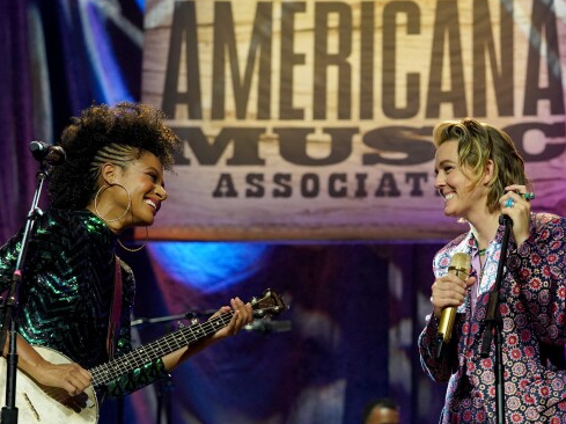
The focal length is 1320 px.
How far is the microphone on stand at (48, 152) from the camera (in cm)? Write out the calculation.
Endpoints: (28, 147), (64, 156)
Physical span ≈ 12.3 cm
Span in pixels = √((64 - 28)² + (156 - 147)²) = 37 px
Distance from the camera = focal length × physical span / span in pixels = 1320 × 12.3 / 37 = 438.8 cm
